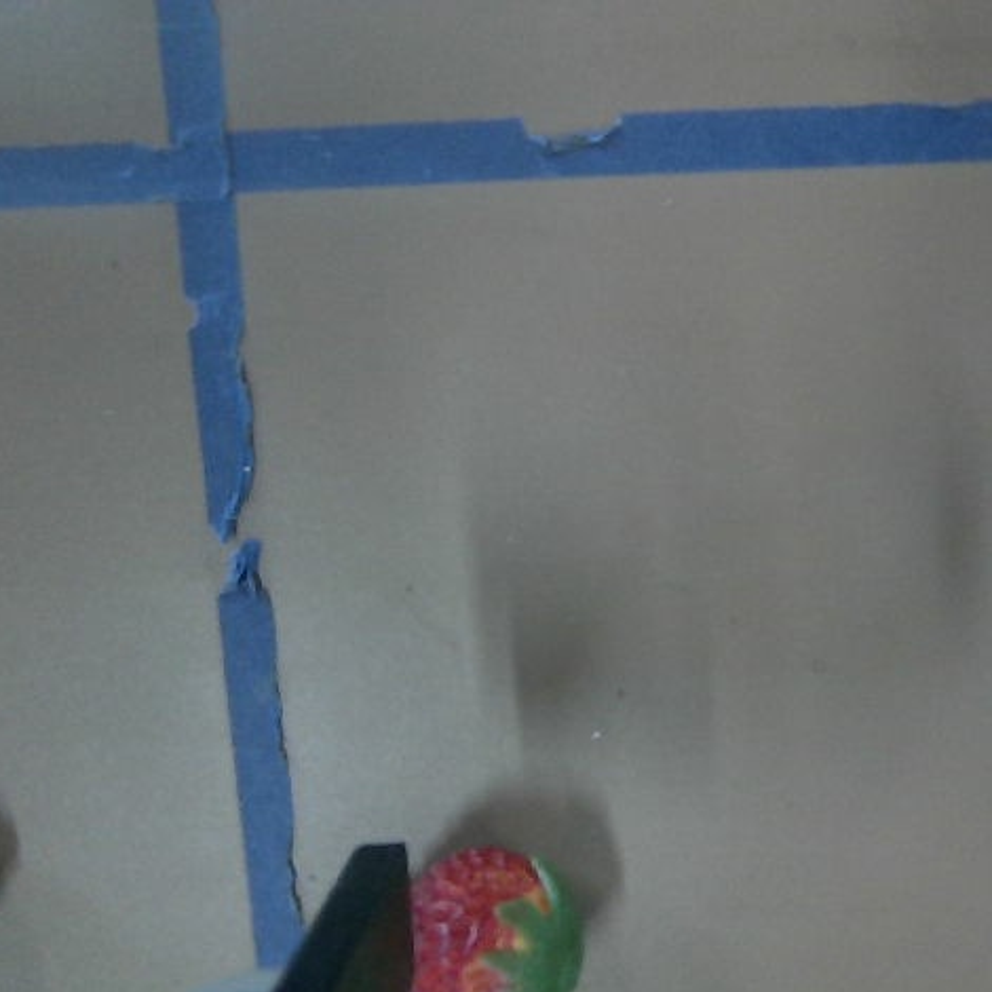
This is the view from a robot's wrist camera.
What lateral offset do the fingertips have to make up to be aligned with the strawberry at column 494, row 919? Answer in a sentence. In the left-right direction, the strawberry at column 494, row 919 is displaced from the claw by 3.4 cm to the left.
